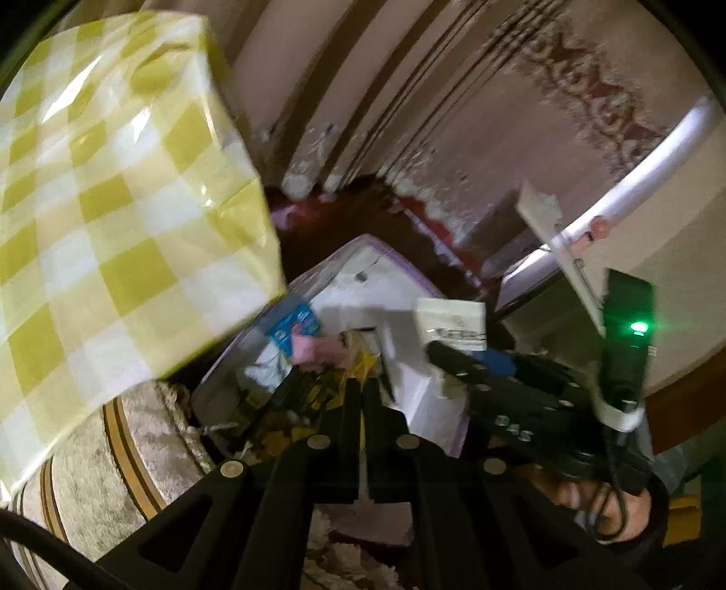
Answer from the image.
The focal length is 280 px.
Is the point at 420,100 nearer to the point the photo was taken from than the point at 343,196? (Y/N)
Y
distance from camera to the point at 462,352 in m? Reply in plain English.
Seen from the camera, the point at 462,352 lies at a depth of 0.181m.
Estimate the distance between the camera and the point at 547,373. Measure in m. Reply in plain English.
Relative to the camera, the point at 547,373 sits at a depth of 0.160m.
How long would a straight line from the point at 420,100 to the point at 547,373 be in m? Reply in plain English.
The actual distance between the point at 420,100 and the point at 547,373 is close to 1.341m.
